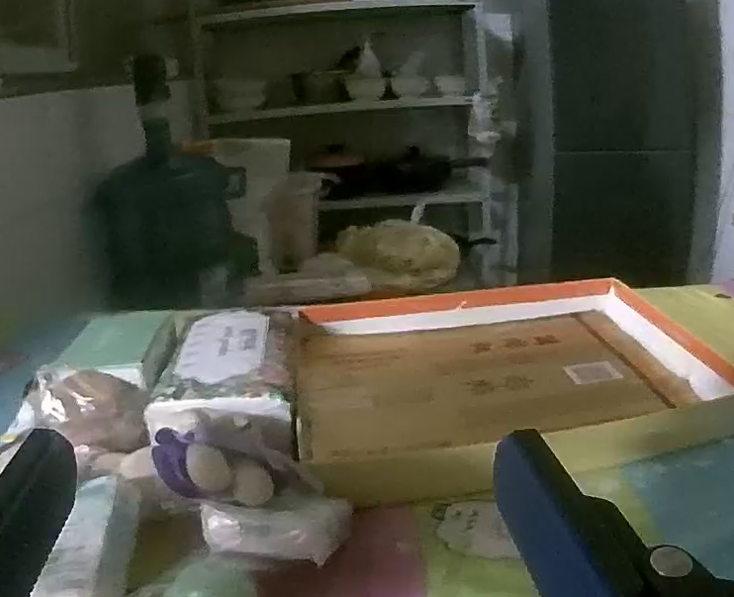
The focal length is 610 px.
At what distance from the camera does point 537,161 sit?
2095 millimetres

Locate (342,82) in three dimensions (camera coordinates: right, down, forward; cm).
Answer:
(-7.4, -75.6, 205.1)

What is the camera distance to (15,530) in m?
0.08

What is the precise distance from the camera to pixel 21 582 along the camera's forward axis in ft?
0.26

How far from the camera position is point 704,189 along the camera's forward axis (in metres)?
2.12

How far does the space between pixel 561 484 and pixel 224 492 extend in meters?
0.18

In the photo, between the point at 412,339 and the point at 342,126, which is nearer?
the point at 412,339

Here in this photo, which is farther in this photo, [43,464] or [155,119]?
[155,119]

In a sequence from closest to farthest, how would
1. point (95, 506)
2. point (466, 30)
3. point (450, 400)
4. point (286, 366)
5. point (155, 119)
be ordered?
point (95, 506)
point (286, 366)
point (450, 400)
point (155, 119)
point (466, 30)

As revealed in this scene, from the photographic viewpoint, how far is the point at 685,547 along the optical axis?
263 mm

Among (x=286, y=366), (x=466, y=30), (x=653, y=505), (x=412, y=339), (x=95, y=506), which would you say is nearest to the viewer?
(x=95, y=506)

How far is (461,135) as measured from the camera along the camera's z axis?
2337 mm

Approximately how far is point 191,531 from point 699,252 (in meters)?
2.40

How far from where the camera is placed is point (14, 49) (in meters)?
0.92

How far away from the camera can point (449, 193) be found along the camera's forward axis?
7.085 feet

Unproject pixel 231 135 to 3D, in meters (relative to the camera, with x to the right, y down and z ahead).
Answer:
(-0.486, -0.595, 2.128)

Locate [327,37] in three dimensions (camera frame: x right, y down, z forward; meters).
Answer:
(-0.131, -0.991, 2.167)

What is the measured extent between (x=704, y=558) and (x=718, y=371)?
0.561 ft

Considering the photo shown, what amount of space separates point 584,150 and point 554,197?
0.19 m

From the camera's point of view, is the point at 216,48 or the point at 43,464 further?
the point at 216,48

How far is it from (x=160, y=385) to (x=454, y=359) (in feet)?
0.76

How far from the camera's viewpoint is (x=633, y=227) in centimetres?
205.7

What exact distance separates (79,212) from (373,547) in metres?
0.95
